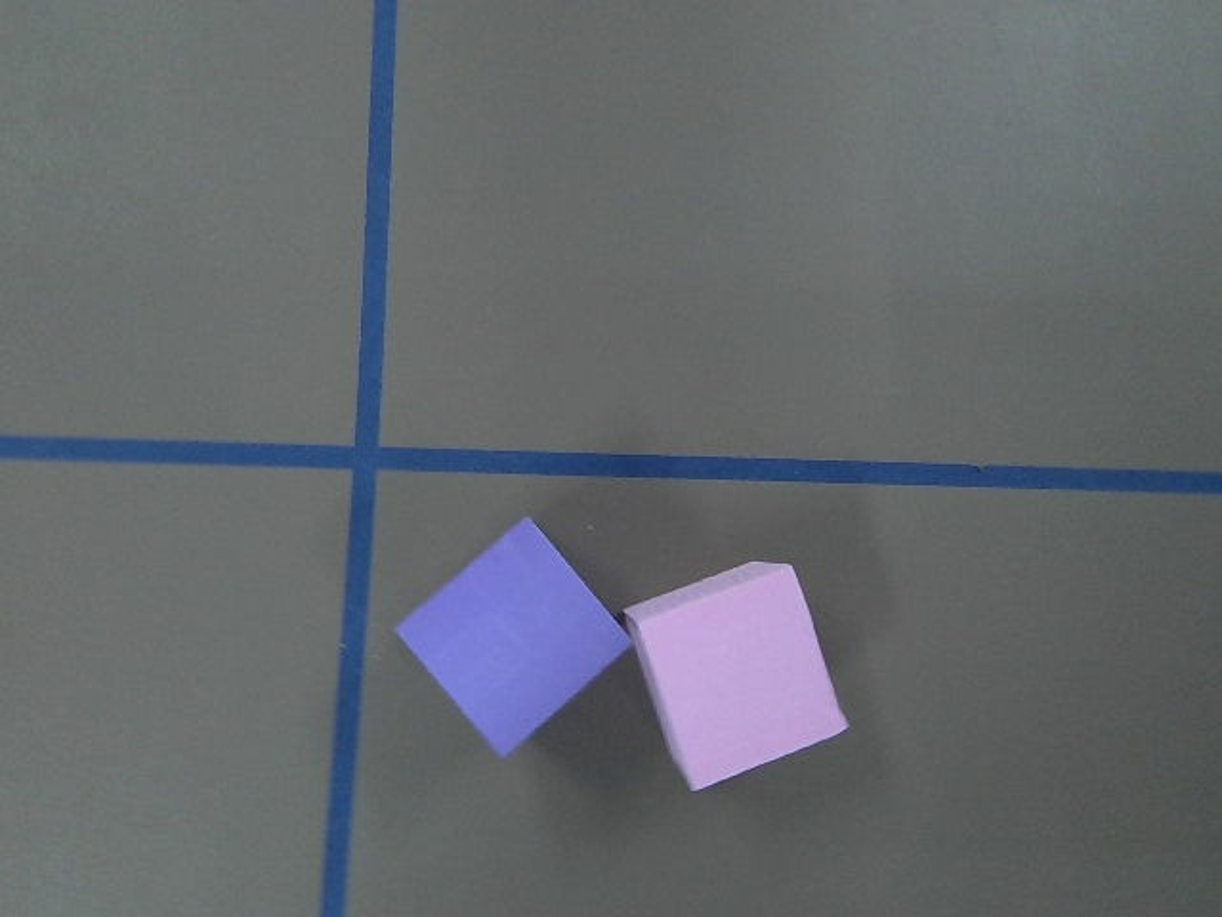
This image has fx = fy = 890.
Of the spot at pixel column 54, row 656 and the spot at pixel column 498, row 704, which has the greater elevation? The spot at pixel column 498, row 704
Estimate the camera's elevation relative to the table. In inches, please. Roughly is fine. 14 in
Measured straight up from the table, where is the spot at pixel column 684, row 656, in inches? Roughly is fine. 3 in
